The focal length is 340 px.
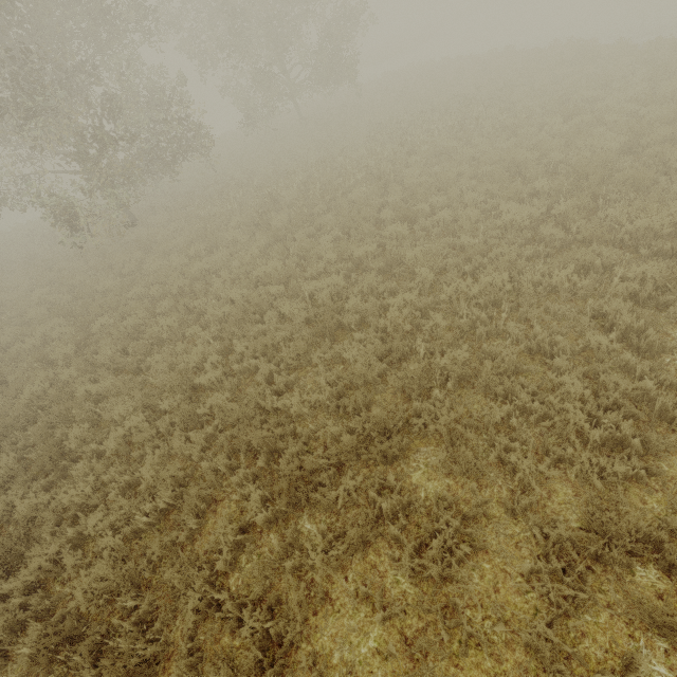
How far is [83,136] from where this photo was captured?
42.6ft

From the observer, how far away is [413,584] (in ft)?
12.2

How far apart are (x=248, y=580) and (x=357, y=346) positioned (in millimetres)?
3826

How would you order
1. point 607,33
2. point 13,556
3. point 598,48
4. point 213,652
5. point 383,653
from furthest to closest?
point 607,33 → point 598,48 → point 13,556 → point 213,652 → point 383,653

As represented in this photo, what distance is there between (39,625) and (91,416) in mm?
3725

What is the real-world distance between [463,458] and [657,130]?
31.7ft

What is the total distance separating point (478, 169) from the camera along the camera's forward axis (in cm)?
1033

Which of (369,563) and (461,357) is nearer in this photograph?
(369,563)

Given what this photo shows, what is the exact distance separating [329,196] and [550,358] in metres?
8.96

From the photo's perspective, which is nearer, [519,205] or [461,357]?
[461,357]

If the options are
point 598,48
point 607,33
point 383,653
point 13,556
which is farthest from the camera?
point 607,33

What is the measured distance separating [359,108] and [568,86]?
561 inches

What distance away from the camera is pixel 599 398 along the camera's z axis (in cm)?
447

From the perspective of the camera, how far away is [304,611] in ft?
12.1

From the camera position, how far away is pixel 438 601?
3.56 m

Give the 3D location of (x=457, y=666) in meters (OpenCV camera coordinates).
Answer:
(1.12, 3.09, 3.18)

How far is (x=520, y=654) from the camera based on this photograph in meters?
3.13

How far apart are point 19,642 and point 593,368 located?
27.8ft

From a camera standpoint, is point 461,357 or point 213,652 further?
point 461,357

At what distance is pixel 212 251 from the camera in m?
12.4

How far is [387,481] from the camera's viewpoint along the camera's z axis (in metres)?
4.45

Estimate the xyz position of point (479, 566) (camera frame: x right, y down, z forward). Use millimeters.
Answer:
(1458, 2353, 3494)

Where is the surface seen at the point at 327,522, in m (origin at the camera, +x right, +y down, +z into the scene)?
(-0.15, 2.42, 4.46)
